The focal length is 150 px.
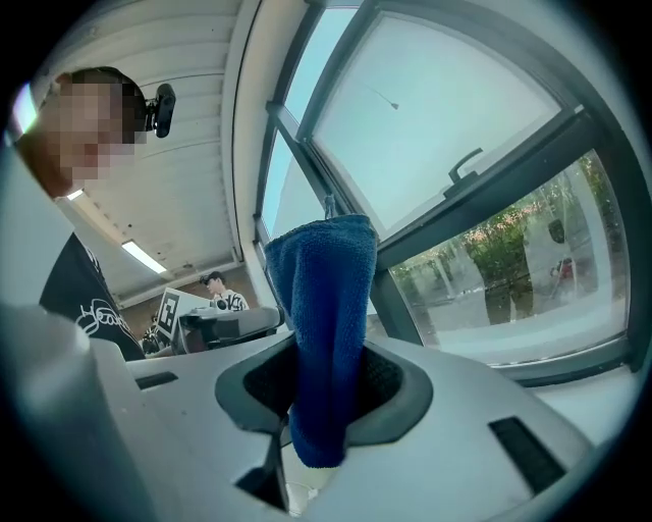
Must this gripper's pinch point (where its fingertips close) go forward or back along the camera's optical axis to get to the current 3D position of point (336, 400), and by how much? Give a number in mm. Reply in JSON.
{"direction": "back", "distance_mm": 35}

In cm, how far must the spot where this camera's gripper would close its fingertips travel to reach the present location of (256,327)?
9.2

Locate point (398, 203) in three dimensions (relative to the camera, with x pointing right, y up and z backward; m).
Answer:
(0.280, 0.210, -0.545)

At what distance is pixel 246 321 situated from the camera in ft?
0.51

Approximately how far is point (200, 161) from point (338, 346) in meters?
2.28

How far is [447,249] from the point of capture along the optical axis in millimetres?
482

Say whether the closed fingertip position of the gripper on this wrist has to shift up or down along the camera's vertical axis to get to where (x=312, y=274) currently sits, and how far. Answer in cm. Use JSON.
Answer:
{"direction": "up", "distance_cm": 4.4}

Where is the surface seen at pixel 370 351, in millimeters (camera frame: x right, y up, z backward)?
(23, -49, -72)

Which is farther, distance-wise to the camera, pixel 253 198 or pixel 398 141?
pixel 253 198

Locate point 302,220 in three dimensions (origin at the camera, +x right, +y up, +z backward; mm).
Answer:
(-197, 299, -1214)

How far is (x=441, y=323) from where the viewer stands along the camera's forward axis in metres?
0.57

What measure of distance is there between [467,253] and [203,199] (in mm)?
2841

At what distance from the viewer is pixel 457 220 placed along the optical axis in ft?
1.17

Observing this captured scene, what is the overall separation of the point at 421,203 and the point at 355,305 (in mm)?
549

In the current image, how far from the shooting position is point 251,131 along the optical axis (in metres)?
1.13

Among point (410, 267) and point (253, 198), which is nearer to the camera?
point (410, 267)

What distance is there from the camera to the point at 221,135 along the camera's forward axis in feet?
3.53

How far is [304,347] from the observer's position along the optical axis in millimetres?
78

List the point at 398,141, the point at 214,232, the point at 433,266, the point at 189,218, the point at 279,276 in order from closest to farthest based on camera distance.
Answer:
the point at 279,276 < the point at 398,141 < the point at 433,266 < the point at 189,218 < the point at 214,232

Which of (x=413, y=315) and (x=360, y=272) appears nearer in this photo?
(x=360, y=272)

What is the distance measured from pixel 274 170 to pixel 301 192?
662 mm

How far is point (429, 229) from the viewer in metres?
0.44

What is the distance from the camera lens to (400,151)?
456 millimetres

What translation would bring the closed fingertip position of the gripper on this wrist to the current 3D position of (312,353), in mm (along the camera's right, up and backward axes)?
(-1, 0, 29)

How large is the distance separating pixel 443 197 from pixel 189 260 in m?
4.35

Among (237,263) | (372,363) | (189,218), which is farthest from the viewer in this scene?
(237,263)

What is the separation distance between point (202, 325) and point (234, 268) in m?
4.31
